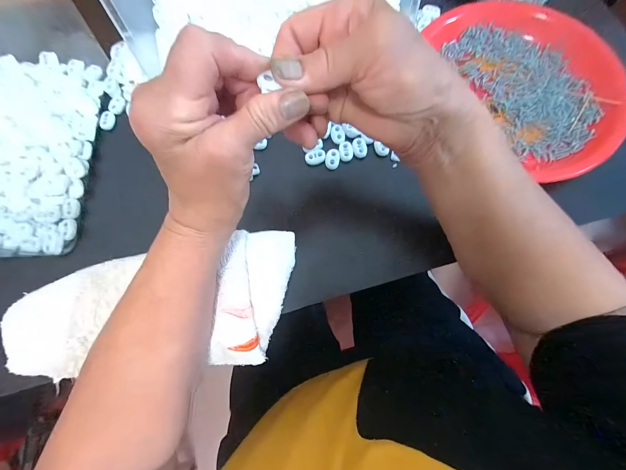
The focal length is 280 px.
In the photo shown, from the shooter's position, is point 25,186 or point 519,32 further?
point 519,32

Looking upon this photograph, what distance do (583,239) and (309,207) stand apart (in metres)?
0.231

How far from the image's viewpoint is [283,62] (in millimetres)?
165

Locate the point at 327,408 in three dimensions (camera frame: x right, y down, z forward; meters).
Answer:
(0.013, 0.167, 0.269)

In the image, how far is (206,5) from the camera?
12.76 inches

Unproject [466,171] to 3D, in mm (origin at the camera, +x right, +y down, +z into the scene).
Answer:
(109, -45, 199)

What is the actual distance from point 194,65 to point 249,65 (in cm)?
3.3

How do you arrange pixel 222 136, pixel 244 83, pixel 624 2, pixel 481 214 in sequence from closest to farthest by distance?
pixel 222 136
pixel 244 83
pixel 481 214
pixel 624 2

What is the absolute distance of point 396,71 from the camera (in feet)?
0.523

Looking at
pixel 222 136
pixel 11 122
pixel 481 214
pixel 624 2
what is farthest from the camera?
pixel 624 2

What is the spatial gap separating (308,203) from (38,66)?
37.1 cm

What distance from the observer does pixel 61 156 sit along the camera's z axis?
0.988 ft

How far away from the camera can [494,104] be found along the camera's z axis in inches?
12.43

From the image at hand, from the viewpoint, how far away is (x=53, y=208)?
287 millimetres

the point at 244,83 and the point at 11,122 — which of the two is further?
the point at 11,122

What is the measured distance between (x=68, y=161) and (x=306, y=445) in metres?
0.361

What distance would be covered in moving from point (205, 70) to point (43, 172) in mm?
279

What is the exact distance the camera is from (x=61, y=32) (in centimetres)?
35.2

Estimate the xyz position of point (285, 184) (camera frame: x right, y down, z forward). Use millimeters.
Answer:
(-30, -55, 306)

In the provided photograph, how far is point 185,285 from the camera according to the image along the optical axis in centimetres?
19.6

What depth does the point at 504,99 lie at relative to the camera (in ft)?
1.033

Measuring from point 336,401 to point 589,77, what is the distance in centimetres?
45.0

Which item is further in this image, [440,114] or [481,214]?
[481,214]
